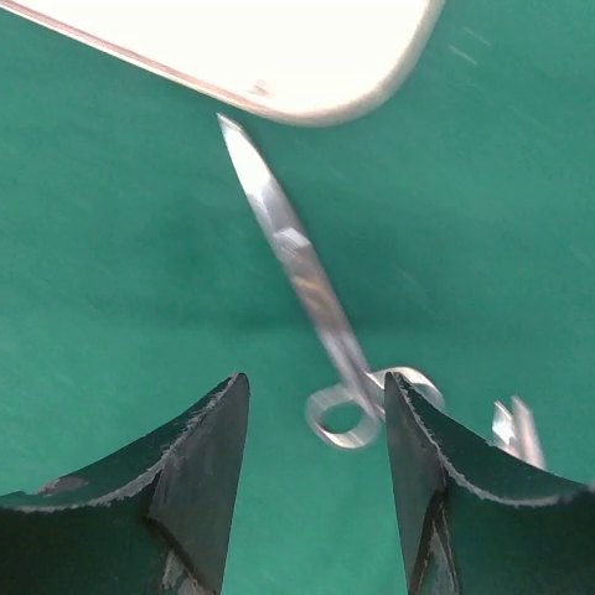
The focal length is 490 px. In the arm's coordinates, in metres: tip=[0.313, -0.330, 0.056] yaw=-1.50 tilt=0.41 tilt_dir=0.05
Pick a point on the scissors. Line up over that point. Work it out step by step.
Scissors: at (358, 389)
Spot straight below the gripper: (320, 323)
Offset right in the image ~ 0.016 m
Offset up in the image ~ -0.030 m
Image right, in the arm's axes = (cos(yaw), sin(yaw)) = (cos(-1.50), sin(-1.50)) = (0.071, -0.997)
Image up, in the arm's axes = (-sin(yaw), cos(yaw)) = (0.997, 0.071)
Move = offset right * image right + offset up * image up = 0.016 * (0.071, -0.997) + (-0.030) * (0.997, 0.071) = (-0.029, -0.018) m
Goal = tip + move = (0.313, -0.330) + (-0.029, -0.018) = (0.284, -0.348) m
Length of the move = sqrt((-0.029)**2 + (-0.018)**2) = 0.034 m
Already lined up (within 0.02 m)? 0.034 >= 0.02, so no
